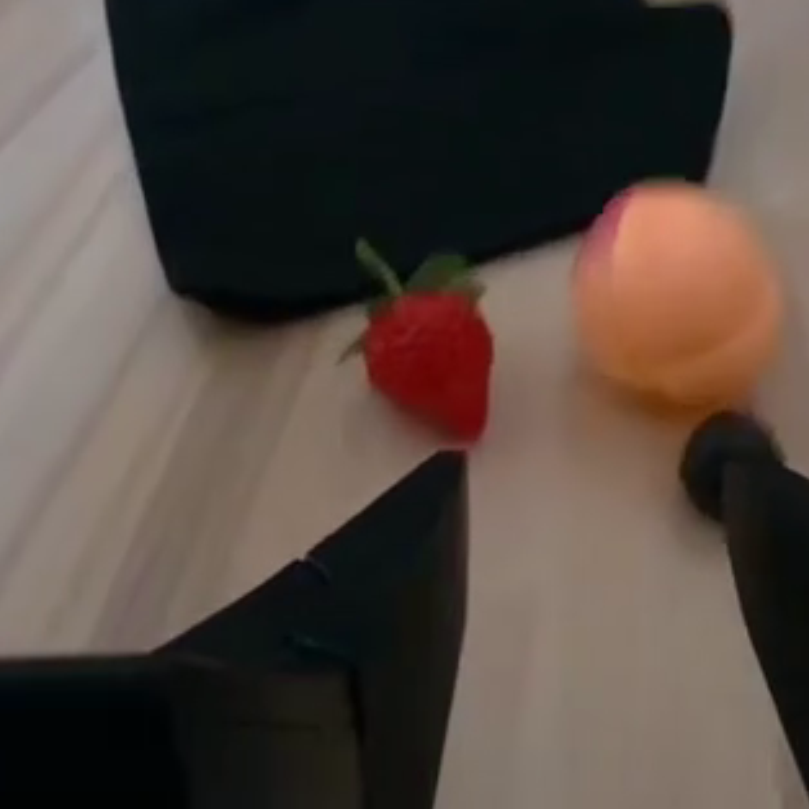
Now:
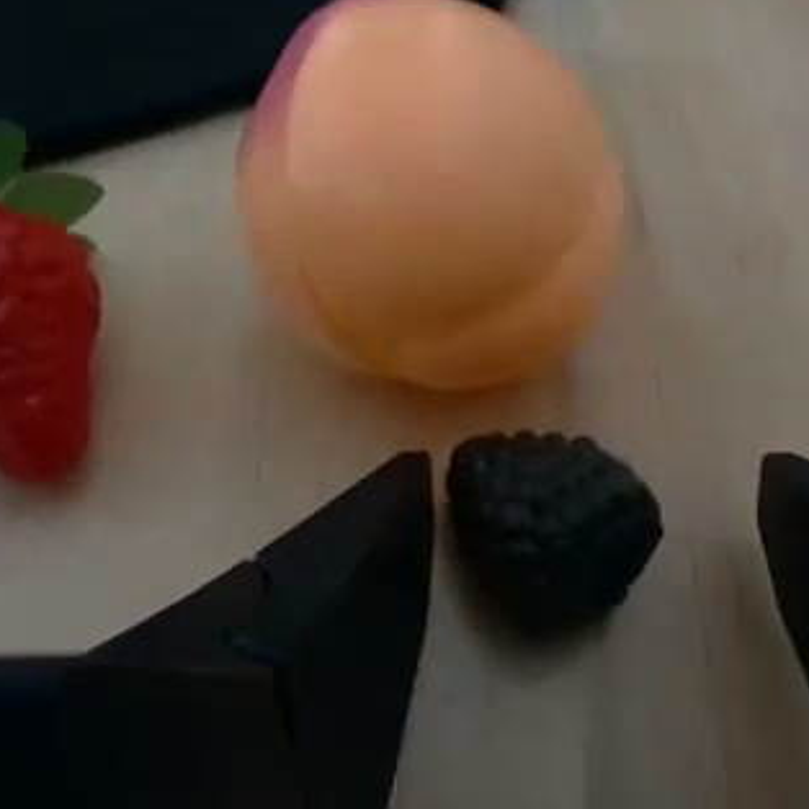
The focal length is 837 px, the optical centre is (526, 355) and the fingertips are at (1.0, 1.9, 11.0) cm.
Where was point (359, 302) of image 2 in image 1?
[645, 345]
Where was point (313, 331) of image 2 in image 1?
[614, 362]
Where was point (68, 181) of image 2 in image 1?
[475, 282]
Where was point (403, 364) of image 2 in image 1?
[660, 381]
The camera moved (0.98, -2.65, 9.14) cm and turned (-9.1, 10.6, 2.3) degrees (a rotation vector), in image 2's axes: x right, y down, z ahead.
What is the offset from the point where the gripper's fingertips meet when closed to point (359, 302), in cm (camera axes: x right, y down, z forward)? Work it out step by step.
In image 1: (645, 345)
Lens distortion: small
With the camera's turn undone = (645, 345) rotated by (9.1, -10.6, -2.3) degrees = (486, 209)
Disparity in x = 486 − 359 = 127 px
Pixels from centre = 486 − 526 = -40 px
Depth = (focal length × move right − pixels from centre × move ahead) ÷ disparity = (837 × 0.98 − (-40) × 9.14) ÷ 127 = (820.26 − (-365.6)) ÷ 127 = 1185.86 ÷ 127 = 9.3 cm
Right of the camera = (x − centre x) × depth ÷ focal length = (359 − 526) × 9.3 ÷ 837 = -1.9 cm
Down from the camera = (y − centre y) × depth ÷ focal length = (302 − 355) × 9.3 ÷ 837 = -0.6 cm
From the fingertips = (right, down, depth) − fingertips = (-1.9, -0.6, 9.3) − (1.0, 1.9, 11.0) = (-2.9, -2.5, -1.7) cm
If I closed now, would that point be between the fingertips? no
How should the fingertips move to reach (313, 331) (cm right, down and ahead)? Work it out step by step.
In image 1: (614, 362)
Lens distortion: small
With the camera's turn undone = (614, 362) rotated by (9.1, -10.6, -2.3) degrees = (456, 227)
Disparity in x = 456 − 313 = 143 px
Pixels from centre = 456 − 526 = -70 px
Depth = (focal length × move right − pixels from centre × move ahead) ÷ disparity = (837 × 0.98 − (-70) × 9.14) ÷ 143 = (820.26 − (-639.8)) ÷ 143 = 1460.06 ÷ 143 = 10.2 cm
Right of the camera = (x − centre x) × depth ÷ focal length = (313 − 526) × 10.2 ÷ 837 = -2.6 cm
Down from the camera = (y − centre y) × depth ÷ focal length = (331 − 355) × 10.2 ÷ 837 = -0.3 cm
From the fingertips = (right, down, depth) − fingertips = (-2.6, -0.3, 10.2) − (1.0, 1.9, 11.0) = (-3.6, -2.2, -0.8) cm
If I closed now, would that point be between the fingertips? no
